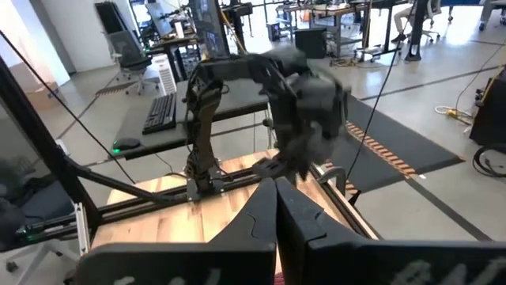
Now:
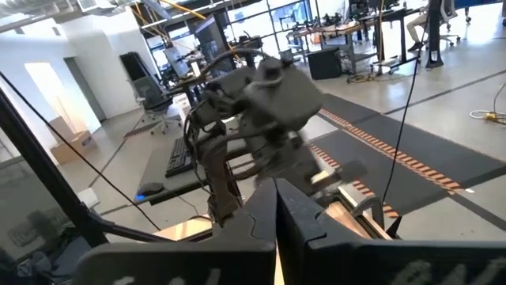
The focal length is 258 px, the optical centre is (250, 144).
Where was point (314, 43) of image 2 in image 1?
[302, 21]
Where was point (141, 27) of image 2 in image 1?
out of view
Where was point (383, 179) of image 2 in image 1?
[350, 160]
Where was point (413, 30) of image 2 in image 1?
[399, 21]
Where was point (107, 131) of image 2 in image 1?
[77, 86]
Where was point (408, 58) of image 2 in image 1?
[390, 49]
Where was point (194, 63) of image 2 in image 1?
[177, 24]
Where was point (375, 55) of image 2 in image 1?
[360, 41]
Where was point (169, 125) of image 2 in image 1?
[146, 87]
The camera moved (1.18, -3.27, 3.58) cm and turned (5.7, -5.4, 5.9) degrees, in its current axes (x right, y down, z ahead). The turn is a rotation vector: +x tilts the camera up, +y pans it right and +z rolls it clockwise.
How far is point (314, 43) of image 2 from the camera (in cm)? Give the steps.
Match in image 1: (302, 21)
Lens distortion: small
Without the rotation = (302, 21) rotated by (-5.7, 5.4, -5.9) degrees = (314, 43)
Disparity in x = 314 - 314 = 0 px, too small to triangulate
Depth ~ 582.3 cm
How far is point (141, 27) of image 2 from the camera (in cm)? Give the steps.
Match in image 1: out of view, so can't triangulate
Depth ~ 578.9 cm
